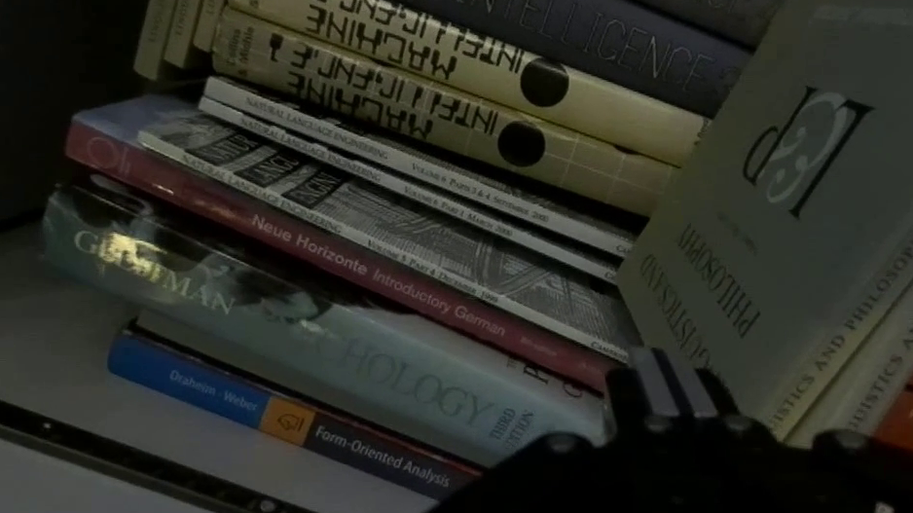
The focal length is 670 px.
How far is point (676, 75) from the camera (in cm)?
32.1
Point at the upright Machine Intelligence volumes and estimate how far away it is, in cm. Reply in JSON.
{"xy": [466, 111], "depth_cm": 32.6}
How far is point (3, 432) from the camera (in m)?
0.28
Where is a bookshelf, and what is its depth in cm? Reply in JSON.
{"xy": [18, 510], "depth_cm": 25.3}
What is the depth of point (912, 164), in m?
0.17
